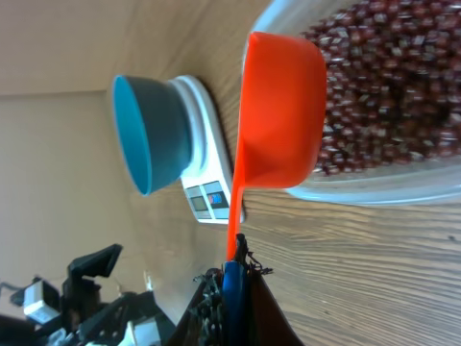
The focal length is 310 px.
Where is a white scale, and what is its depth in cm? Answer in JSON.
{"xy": [207, 173], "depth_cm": 42.8}
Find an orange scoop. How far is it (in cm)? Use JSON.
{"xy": [284, 75], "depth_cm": 10.2}
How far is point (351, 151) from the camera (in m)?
0.184
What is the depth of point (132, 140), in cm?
49.7
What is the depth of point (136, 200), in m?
1.043
